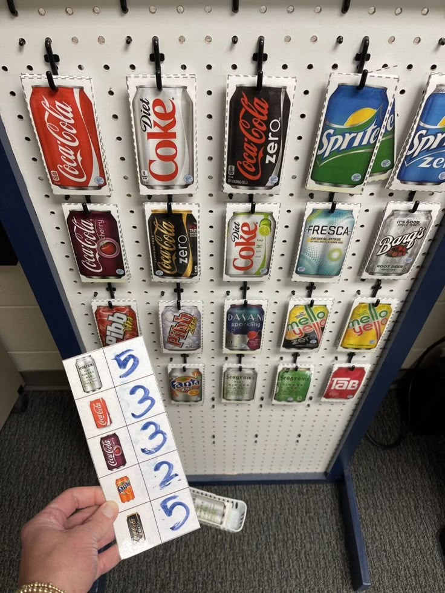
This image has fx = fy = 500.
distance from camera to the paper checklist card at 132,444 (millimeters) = 490
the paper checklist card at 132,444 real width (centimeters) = 8
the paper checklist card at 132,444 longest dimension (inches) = 8
